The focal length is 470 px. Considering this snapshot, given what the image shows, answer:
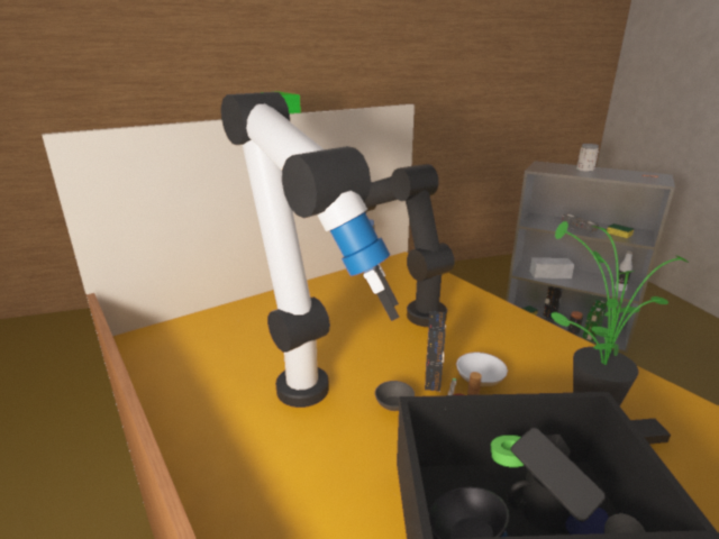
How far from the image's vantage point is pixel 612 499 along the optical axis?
87.2 cm

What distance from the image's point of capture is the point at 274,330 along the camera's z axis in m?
1.07

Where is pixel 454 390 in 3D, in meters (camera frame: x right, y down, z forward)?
(0.234, 0.297, 1.169)

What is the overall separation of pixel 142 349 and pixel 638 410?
128.0 centimetres

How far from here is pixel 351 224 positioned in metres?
0.74

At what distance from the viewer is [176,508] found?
70.0 cm

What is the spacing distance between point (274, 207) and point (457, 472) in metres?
0.65

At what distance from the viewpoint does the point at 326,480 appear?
92.6cm

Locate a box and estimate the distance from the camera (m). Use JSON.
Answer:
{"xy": [435, 350], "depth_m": 1.117}

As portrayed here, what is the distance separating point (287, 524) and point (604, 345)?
29.38 inches

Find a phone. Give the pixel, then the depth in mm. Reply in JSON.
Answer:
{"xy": [558, 474], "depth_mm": 758}

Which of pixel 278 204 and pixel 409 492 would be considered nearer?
pixel 409 492

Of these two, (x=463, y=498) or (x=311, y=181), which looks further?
(x=463, y=498)

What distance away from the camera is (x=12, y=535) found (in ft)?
5.44

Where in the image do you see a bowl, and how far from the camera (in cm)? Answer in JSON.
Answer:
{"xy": [391, 394], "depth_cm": 114.4}

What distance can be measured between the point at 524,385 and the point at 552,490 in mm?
462

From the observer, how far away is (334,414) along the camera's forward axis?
1.09m

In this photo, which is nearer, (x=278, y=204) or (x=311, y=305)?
(x=278, y=204)

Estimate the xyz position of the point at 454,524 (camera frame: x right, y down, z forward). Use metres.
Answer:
(0.156, 0.419, 0.778)

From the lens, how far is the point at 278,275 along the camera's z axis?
40.33 inches
